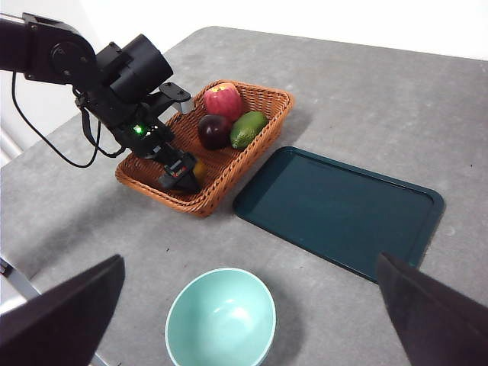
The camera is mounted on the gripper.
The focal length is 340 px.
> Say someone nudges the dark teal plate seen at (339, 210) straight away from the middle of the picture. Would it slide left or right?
Right.
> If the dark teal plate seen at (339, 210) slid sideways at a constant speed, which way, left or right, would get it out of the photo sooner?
Right.
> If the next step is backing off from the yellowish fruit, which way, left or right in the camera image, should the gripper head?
Right.
